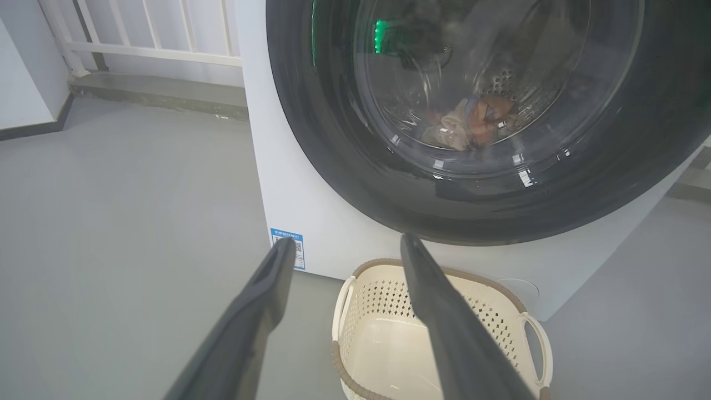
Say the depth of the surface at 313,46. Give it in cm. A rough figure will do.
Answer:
It's roughly 31 centimetres from the lens.
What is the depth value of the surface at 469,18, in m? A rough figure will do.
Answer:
0.29 metres or so.
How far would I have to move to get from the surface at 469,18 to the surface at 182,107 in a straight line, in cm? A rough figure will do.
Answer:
~137 centimetres
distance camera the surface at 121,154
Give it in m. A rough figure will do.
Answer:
Close to 0.95 metres.
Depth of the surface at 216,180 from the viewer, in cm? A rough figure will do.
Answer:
Estimated at 87 centimetres.
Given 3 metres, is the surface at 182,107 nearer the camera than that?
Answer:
Yes.
